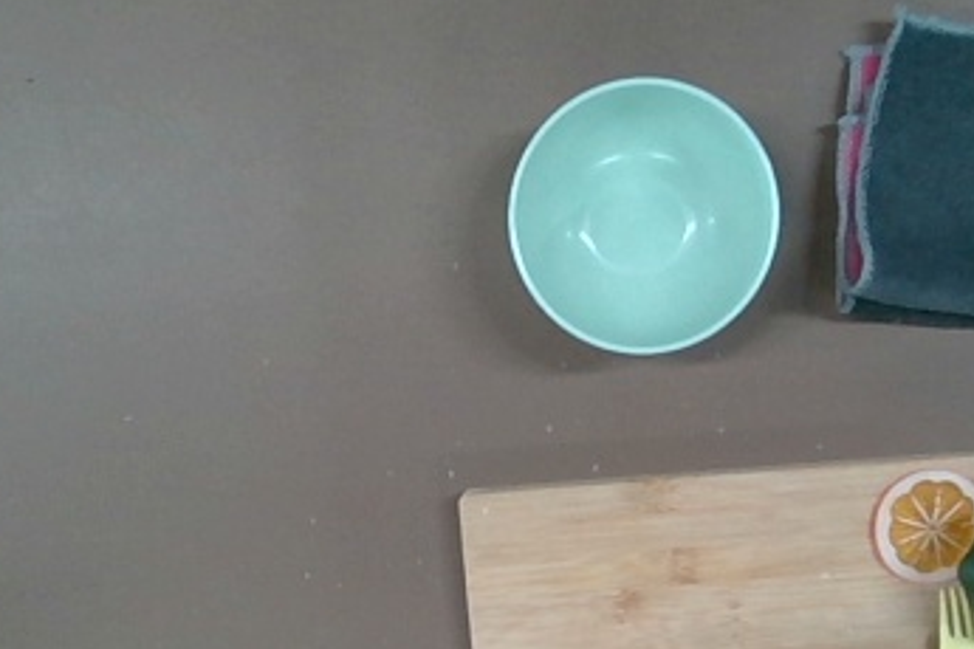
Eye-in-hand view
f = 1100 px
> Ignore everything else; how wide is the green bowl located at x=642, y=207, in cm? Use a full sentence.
A gripper closing on the green bowl located at x=642, y=207 needs an opening of about 12.0 cm.
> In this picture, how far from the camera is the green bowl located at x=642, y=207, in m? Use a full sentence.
The depth of the green bowl located at x=642, y=207 is 0.523 m.
